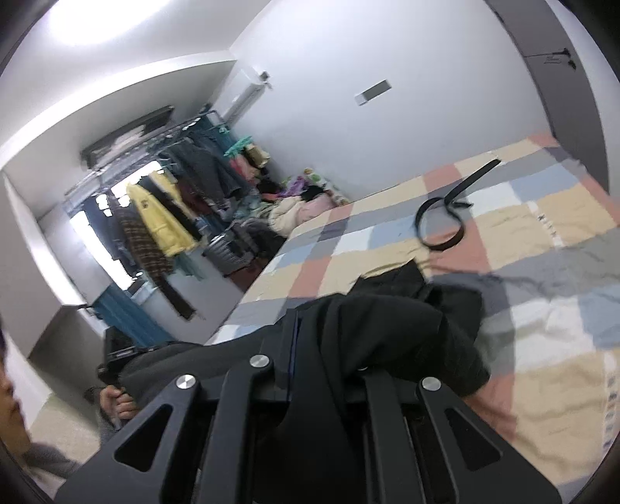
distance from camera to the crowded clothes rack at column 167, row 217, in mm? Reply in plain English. Along the camera's viewing axis, the crowded clothes rack at column 167, row 217 is 1447 millimetres out.
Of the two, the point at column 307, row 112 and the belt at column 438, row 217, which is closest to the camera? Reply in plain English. Measured from the camera, the closer of the point at column 307, row 112 and the belt at column 438, row 217 is the belt at column 438, row 217.
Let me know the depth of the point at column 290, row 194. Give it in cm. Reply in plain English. The point at column 290, row 194 appears at a camera distance of 246.9 centimetres.
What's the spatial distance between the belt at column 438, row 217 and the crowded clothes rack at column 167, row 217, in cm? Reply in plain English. The actual distance between the belt at column 438, row 217 and the crowded clothes rack at column 167, row 217 is close to 160.7 centimetres.
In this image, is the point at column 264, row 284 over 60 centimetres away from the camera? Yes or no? yes
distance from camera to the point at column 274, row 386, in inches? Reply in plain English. From the lens, the point at column 274, row 386 is about 3.0 inches away.
